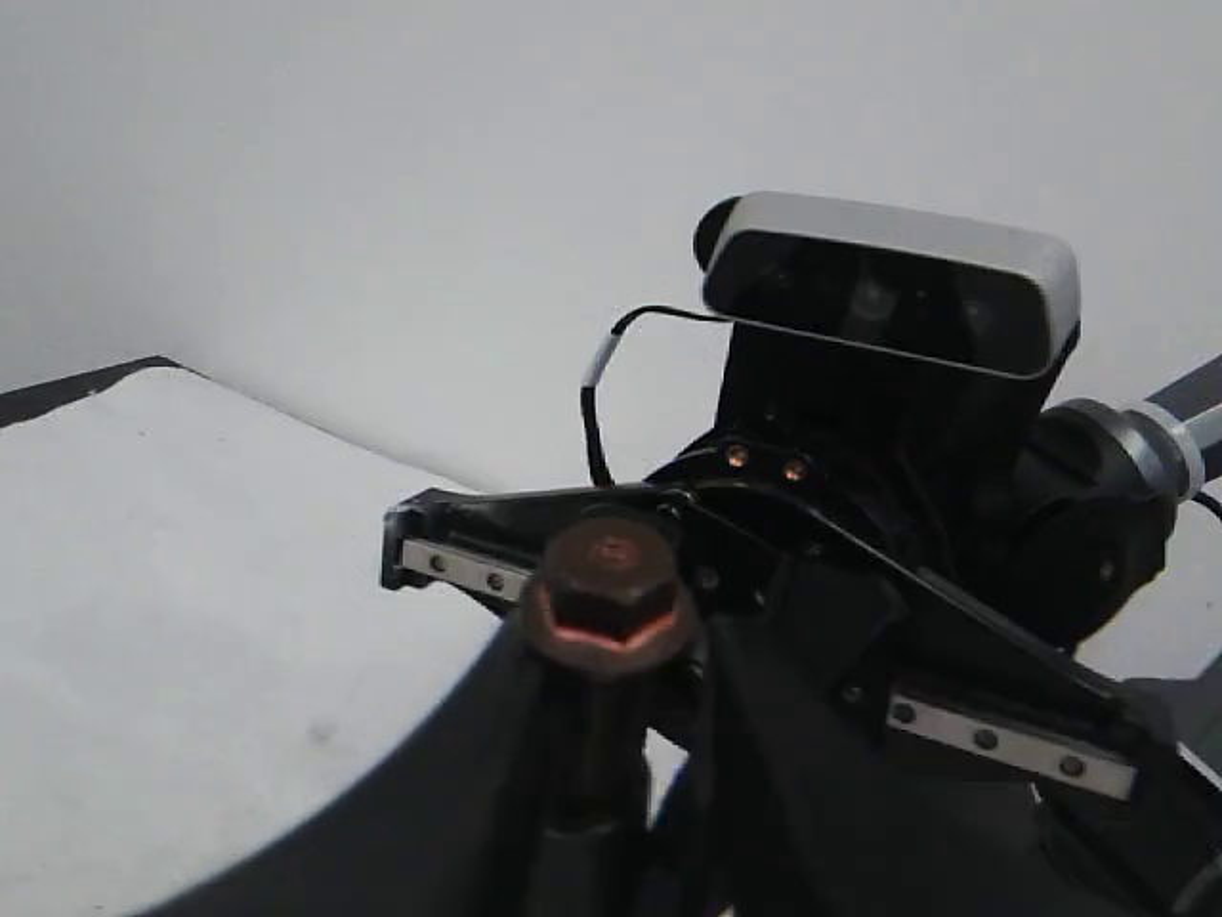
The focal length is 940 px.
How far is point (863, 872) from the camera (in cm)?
6.5
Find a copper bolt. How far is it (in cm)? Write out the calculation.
Pixel: (608, 597)
Edge pixels: (523, 628), (679, 571)
Apparent size = sqrt((679 - 523)**2 + (628 - 571)**2) = 166 px
Actual size ~ 1.8 cm
Depth = focal length * actual size / apparent size = 940 * 1.8 / 166 = 10.2 cm
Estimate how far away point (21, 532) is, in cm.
52.0
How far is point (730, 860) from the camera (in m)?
0.102
